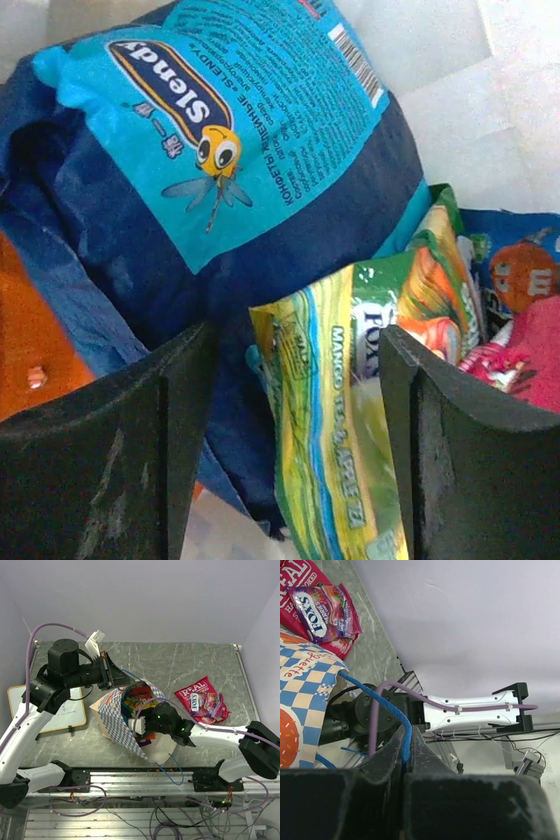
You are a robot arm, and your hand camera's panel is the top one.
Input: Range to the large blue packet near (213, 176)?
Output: 0.121m
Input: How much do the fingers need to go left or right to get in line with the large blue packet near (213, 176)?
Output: 0.024m to the left
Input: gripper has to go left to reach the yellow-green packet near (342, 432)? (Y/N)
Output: N
